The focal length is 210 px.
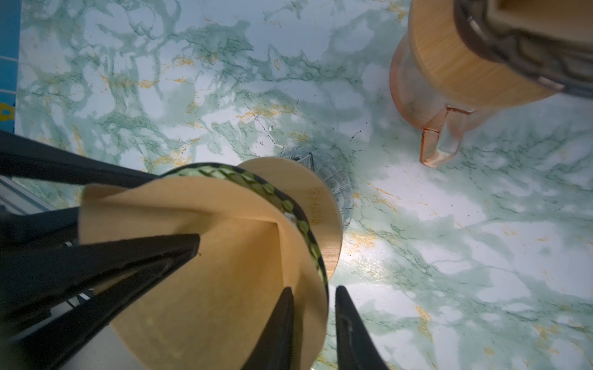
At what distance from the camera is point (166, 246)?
3.39 inches

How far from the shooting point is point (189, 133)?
0.905ft

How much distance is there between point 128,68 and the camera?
28.7 centimetres

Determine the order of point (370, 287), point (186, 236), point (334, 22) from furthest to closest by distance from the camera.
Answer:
point (370, 287), point (334, 22), point (186, 236)

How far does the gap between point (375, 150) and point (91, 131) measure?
16.59 inches

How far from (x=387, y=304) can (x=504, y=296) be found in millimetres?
115

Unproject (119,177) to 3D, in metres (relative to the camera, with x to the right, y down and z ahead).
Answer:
(-0.092, -0.001, 0.098)

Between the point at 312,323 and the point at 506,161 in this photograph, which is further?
the point at 506,161

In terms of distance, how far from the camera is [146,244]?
0.264 feet

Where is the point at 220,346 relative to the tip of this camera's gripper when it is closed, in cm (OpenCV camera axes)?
(-4.5, 2.6, 0.7)

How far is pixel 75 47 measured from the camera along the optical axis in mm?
305

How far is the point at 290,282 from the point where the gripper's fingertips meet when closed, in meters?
0.015

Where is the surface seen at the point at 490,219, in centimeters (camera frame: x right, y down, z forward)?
(17.5, 3.7, 20.5)

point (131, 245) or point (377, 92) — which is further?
point (377, 92)

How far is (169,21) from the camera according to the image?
0.865 ft

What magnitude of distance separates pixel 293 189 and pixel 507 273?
0.768 feet

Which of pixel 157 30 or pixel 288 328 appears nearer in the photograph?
pixel 288 328

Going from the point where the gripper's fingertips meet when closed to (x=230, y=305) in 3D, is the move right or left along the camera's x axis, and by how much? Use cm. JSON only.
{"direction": "left", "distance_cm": 4.5}

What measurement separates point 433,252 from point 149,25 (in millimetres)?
437

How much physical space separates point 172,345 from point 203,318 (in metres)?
0.015

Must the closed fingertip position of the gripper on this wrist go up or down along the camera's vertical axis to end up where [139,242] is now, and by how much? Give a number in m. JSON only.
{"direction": "up", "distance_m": 0.028}

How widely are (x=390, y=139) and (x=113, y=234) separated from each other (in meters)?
0.219

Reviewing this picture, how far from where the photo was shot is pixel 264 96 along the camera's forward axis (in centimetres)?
24.5

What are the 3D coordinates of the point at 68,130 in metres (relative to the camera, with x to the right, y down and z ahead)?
(-0.390, -0.074, 0.327)

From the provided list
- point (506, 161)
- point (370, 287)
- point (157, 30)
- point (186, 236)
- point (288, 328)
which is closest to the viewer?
point (288, 328)

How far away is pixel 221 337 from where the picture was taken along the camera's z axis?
0.340 ft

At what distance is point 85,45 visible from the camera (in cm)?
30.0
